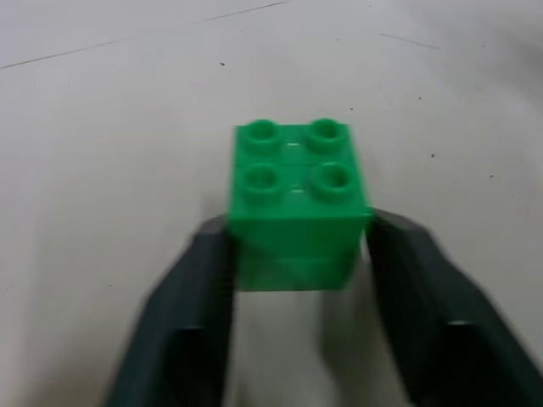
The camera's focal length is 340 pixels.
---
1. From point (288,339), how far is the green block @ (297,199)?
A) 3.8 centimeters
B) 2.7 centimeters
A) 3.8 centimeters
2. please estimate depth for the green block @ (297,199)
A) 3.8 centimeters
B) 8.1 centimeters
B) 8.1 centimeters
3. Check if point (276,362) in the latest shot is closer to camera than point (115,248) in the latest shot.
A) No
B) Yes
B) Yes
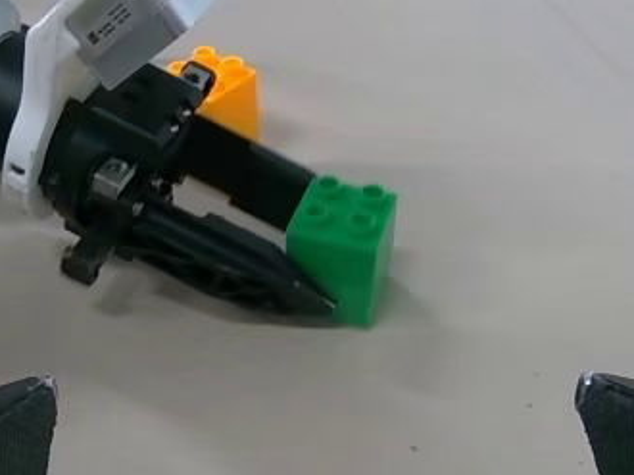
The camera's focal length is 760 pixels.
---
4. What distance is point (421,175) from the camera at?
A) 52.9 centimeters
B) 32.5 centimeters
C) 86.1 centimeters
B) 32.5 centimeters
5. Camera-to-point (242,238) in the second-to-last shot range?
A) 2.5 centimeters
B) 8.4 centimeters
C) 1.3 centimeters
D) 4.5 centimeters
B) 8.4 centimeters
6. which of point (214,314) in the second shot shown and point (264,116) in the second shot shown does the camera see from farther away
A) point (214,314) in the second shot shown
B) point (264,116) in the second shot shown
B) point (264,116) in the second shot shown
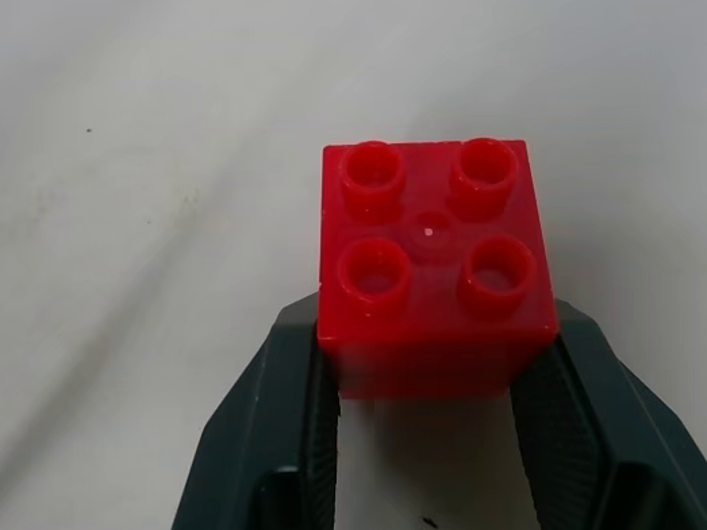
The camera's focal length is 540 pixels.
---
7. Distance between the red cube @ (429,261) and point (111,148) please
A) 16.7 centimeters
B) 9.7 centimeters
B) 9.7 centimeters
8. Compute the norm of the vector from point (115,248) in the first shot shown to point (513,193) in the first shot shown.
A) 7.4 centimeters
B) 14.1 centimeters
B) 14.1 centimeters
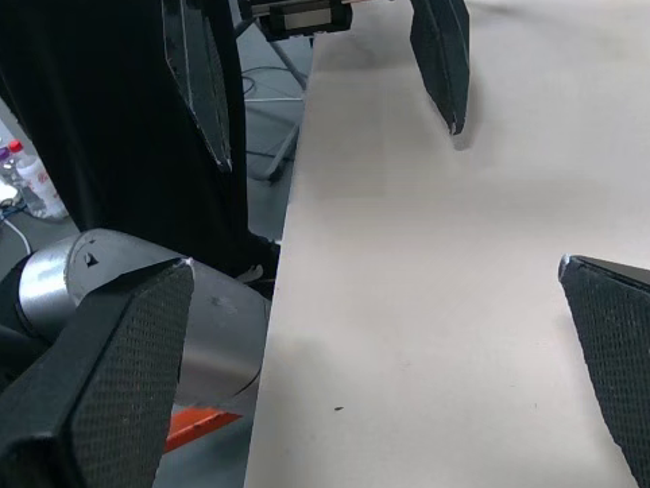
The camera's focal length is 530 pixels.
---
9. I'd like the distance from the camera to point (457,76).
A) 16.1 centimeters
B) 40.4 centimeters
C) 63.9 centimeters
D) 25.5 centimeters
A) 16.1 centimeters
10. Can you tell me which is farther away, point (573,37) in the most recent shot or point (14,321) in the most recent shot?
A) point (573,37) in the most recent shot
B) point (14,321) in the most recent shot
B) point (14,321) in the most recent shot
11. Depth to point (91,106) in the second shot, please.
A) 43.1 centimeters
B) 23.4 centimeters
B) 23.4 centimeters
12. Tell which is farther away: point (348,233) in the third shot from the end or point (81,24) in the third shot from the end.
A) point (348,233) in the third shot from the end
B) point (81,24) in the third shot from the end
A) point (348,233) in the third shot from the end
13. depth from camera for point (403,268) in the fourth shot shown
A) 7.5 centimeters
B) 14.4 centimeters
B) 14.4 centimeters
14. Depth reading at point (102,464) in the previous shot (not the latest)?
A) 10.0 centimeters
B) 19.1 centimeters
A) 10.0 centimeters
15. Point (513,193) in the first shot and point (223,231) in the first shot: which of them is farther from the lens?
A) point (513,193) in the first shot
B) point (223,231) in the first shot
A) point (513,193) in the first shot
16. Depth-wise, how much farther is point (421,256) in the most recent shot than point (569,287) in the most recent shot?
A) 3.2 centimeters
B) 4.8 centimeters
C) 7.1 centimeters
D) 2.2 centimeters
B) 4.8 centimeters
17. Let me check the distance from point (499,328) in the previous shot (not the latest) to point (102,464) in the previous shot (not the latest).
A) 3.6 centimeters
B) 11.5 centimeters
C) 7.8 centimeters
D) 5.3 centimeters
C) 7.8 centimeters
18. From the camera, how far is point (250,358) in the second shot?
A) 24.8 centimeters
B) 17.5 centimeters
A) 24.8 centimeters
